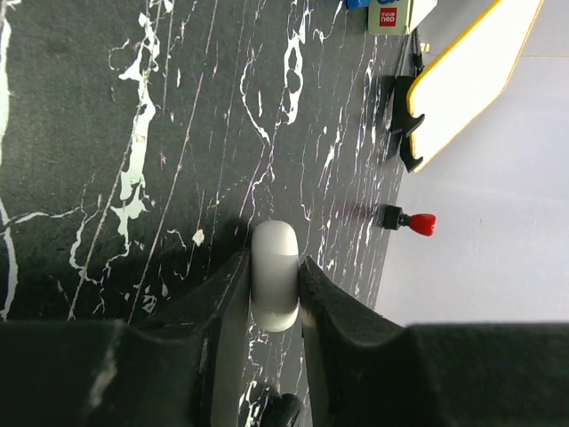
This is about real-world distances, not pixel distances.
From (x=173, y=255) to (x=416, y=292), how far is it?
67.1 cm

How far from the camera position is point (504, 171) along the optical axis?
0.631 metres

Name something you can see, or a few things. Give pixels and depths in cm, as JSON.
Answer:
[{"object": "puck", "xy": [274, 298], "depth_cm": 13.7}]

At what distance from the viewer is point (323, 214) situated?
0.879ft

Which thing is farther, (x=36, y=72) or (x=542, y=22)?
(x=542, y=22)

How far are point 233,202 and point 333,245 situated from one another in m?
0.180

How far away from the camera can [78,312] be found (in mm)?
92

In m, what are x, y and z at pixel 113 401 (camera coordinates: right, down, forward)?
(-0.017, 0.019, 0.035)

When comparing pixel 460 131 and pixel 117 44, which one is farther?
pixel 460 131

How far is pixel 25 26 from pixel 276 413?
0.247 metres

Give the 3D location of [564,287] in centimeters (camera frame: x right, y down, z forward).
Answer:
(49.7, 12.5, 59.9)

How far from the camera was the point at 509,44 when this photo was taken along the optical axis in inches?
17.80

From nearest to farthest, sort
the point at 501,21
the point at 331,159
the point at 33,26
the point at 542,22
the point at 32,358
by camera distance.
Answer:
the point at 32,358 → the point at 33,26 → the point at 331,159 → the point at 501,21 → the point at 542,22

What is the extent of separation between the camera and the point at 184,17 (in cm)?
10.5

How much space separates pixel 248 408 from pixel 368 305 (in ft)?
1.460

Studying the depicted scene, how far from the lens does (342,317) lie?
80 mm

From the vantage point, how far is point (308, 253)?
0.257 meters

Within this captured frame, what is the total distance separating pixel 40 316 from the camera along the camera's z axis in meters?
0.083
